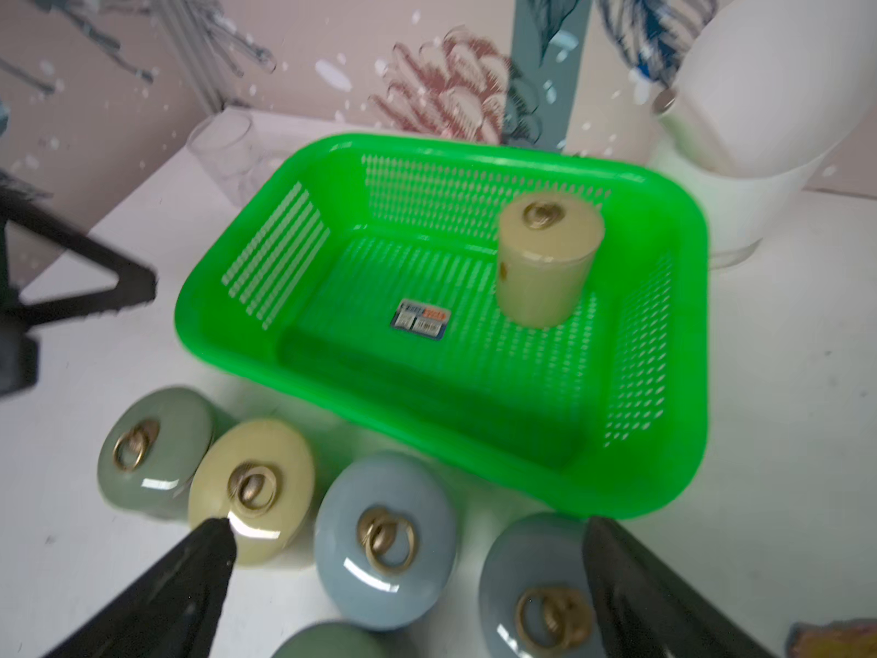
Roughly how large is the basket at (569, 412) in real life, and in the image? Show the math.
True size ≈ 37.4 cm
Opposite edges: (257, 195), (706, 383)
Apparent size = √((706 − 257)² + (383 − 195)²) = 487 px
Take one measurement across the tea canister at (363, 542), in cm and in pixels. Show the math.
True size ≈ 7.7 cm
Opposite edges: (314, 542), (456, 542)
Apparent size = 456 − 314 = 142 px
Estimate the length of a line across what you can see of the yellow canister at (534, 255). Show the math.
True size ≈ 7.4 cm
Opposite edges: (498, 241), (586, 275)
Apparent size = √((586 − 498)² + (275 − 241)²) = 94 px
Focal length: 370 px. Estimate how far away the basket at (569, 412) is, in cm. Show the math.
Depth = focal length × true size / apparent size = 370 × 37.4 / 487 = 28.4 cm
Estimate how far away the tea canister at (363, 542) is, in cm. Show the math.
Depth = focal length × true size / apparent size = 370 × 7.7 / 142 = 20.1 cm
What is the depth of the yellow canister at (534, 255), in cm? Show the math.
Depth = focal length × true size / apparent size = 370 × 7.4 / 94 = 29.1 cm
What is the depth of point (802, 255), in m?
0.355
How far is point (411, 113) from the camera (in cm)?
56.5
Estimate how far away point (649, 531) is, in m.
0.257
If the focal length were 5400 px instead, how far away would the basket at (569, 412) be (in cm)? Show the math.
Depth = focal length × true size / apparent size = 5400 × 37.4 / 487 = 414.7 cm
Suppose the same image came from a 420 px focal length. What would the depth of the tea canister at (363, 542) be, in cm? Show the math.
Depth = focal length × true size / apparent size = 420 × 7.7 / 142 = 22.8 cm
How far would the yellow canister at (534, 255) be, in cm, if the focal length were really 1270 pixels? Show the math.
Depth = focal length × true size / apparent size = 1270 × 7.4 / 94 = 100.0 cm
